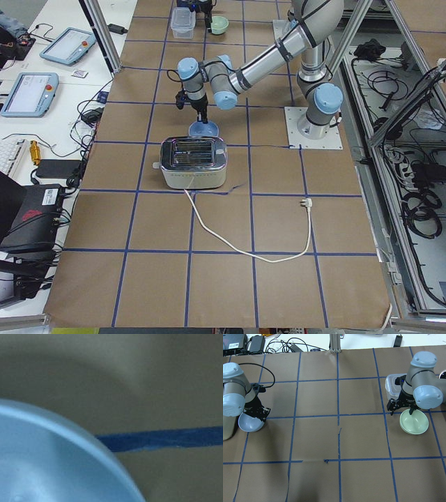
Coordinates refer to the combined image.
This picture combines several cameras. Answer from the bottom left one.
The point at (x=112, y=398): more than 10 inches from the lens or not? Answer yes or no. -> No
Does the point at (x=87, y=492) sit beyond the 10 inches mark from the camera? Answer yes or no. -> No
Taking depth into account, what's the distance between the point at (x=101, y=343) and the point at (x=88, y=352), in inches? -> 0.3 inches
